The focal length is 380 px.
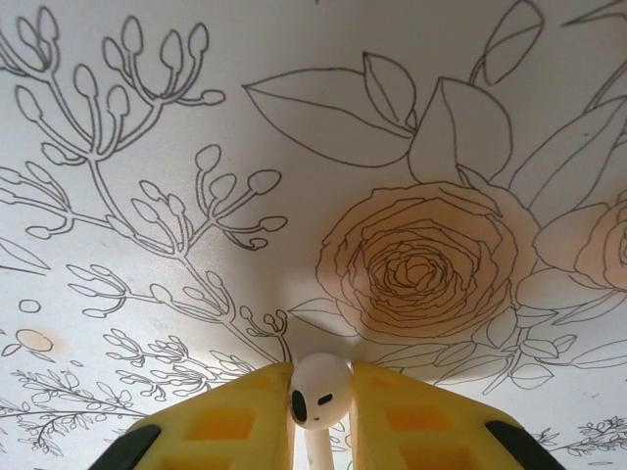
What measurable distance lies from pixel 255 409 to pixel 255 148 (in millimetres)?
47

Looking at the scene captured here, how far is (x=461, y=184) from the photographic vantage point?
61 mm

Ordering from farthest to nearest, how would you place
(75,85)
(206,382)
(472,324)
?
(206,382)
(472,324)
(75,85)

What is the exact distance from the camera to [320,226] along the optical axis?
0.225 feet

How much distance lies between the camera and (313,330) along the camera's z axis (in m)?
0.085

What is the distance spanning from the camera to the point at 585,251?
66 millimetres

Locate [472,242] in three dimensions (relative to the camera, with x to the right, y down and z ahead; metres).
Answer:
(0.028, 0.001, 0.067)

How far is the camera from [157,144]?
62 mm

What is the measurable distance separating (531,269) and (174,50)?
0.070 m

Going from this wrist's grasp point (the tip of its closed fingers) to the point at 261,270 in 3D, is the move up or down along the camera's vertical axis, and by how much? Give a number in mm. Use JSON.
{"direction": "up", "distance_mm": 28}

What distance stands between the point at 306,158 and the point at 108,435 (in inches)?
4.71

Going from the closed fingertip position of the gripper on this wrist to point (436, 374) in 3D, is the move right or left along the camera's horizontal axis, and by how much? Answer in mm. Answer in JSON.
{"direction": "right", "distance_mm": 27}

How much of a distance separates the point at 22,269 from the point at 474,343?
100mm

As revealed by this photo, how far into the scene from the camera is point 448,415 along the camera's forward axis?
0.066m

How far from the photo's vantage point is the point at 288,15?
0.163 feet

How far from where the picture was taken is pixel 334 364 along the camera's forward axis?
85mm

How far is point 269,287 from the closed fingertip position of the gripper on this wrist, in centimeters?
3.1

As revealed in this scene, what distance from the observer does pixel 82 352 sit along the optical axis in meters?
0.098

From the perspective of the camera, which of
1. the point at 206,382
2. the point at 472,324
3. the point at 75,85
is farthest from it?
the point at 206,382

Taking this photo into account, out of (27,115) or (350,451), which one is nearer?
(27,115)

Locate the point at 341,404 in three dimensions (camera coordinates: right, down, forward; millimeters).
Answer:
(5, 36, 82)

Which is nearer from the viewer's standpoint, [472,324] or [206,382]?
[472,324]

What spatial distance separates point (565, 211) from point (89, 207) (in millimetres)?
84

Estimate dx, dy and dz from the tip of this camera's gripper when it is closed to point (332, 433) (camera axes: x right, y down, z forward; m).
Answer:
(0.003, 0.022, 0.016)

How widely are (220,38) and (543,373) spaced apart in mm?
94

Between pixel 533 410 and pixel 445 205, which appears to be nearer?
pixel 445 205

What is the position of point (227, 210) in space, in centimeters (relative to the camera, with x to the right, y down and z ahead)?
(-1.6, -0.4, 6.8)
